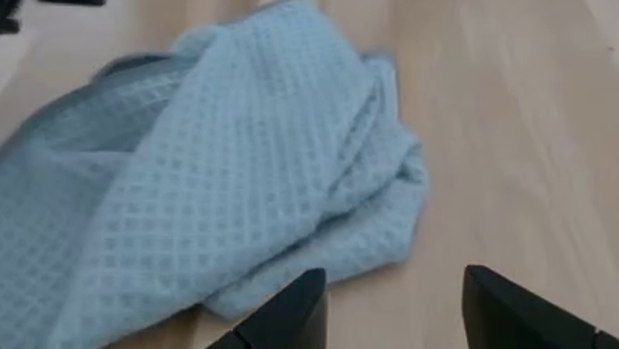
**So how far away from us is the spot at <96, 306> in this picture? Tell me briefly.**
About 0.185 m from the camera.

**Which is farther out, the spot at <39, 157> or the spot at <149, 238>? Answer in a sentence.**
The spot at <39, 157> is more distant.

**The spot at <598, 295> — depth? Answer in a sentence.**
It's about 0.206 m away.

**Give an estimate of the distance between the spot at <96, 306> and the spot at <244, 269>. Tell me briefly.**
roughly 0.054 m

